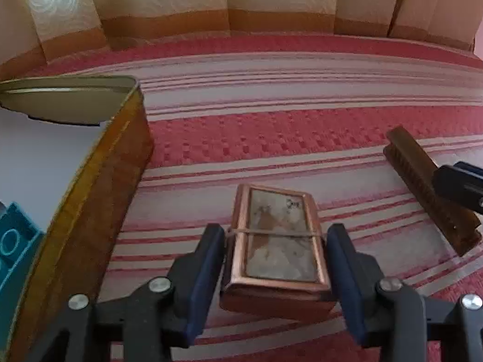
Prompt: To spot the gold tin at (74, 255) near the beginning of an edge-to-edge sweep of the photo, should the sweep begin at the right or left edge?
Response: Left

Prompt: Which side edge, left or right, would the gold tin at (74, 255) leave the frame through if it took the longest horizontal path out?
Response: Right

